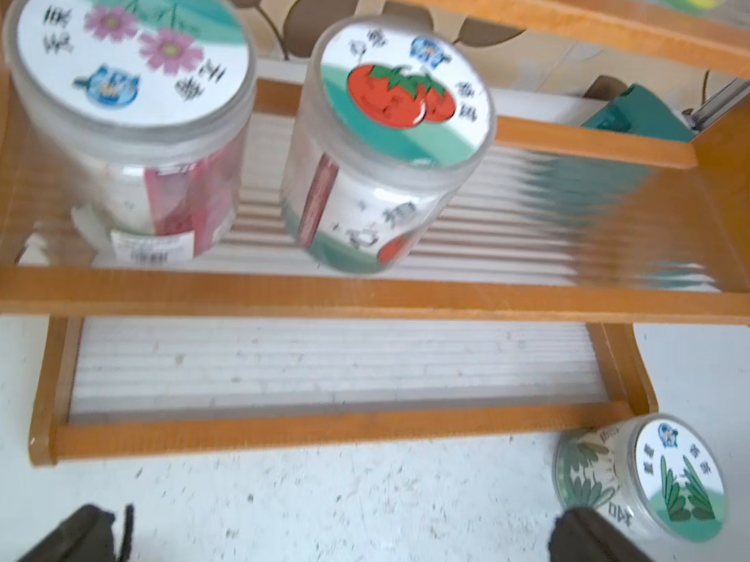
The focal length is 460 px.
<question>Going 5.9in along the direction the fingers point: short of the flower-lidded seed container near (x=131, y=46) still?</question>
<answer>No</answer>
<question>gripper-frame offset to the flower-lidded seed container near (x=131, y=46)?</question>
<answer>It's 0.073m left, 0.081m up and 0.115m forward.</answer>
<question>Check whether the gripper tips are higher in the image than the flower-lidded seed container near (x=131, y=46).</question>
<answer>No.</answer>
